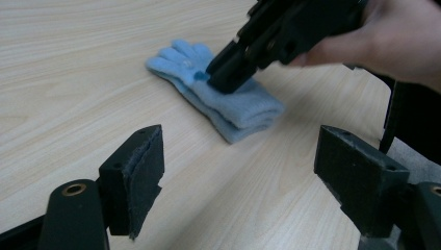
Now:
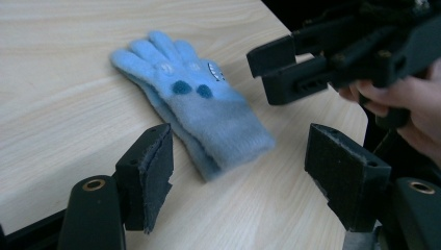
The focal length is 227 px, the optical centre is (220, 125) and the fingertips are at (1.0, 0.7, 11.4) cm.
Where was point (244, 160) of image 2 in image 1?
[259, 122]
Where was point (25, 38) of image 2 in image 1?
[88, 59]
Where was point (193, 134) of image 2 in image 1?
[213, 107]
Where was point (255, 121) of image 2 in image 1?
[263, 91]
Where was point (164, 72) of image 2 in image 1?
[186, 66]
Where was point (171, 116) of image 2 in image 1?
[194, 97]
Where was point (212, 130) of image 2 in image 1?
[226, 101]
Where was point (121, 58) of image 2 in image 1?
[153, 62]
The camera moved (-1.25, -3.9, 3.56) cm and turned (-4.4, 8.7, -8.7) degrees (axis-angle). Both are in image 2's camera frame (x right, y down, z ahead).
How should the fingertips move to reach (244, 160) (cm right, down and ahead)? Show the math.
Match in image 1: (259, 122)
Lens distortion: small
Without the rotation = (259, 122) rotated by (4.4, -8.7, 8.7) degrees = (226, 108)
Parallax in y = 108 - 160 = -52 px
Pixels from centre = 108 - 125 = -17 px
Depth = (focal length * move down - pixels from centre * move ahead) / parallax = (227 * (-3.9) - (-17) * 3.56) / (-52) = (-885.3 - (-60.52)) / (-52) = -824.78 / (-52) = 15.9 cm
Right of the camera = (x - centre x) * depth / focal length = (244 - 220) * 15.9 / 227 = 1.7 cm
Down from the camera = (y - centre y) * depth / focal length = (160 - 125) * 15.9 / 227 = 2.5 cm
From the fingertips = (right, down, depth) - fingertips = (1.7, 2.5, 15.9) - (1.0, 0.7, 11.4) = (0.7, 1.8, 4.5) cm
If I closed now, would that point be between the fingertips? no
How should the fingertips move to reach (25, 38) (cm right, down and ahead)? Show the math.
Match in image 1: (88, 59)
Lens distortion: small
Without the rotation = (88, 59) rotated by (4.4, -8.7, 8.7) degrees = (47, 6)
Parallax in y = 6 - 38 = -32 px
Pixels from centre = 6 - 125 = -119 px
Depth = (focal length * move down - pixels from centre * move ahead) / parallax = (227 * (-3.9) - (-119) * 3.56) / (-32) = (-885.3 - (-423.64)) / (-32) = -461.66 / (-32) = 14.4 cm
Right of the camera: about -12.5 cm
Down from the camera: about -5.6 cm
From the fingertips = (right, down, depth) - fingertips = (-12.5, -5.6, 14.4) - (1.0, 0.7, 11.4) = (-13.5, -6.3, 3.0) cm
If I closed now, would that point be between the fingertips? no
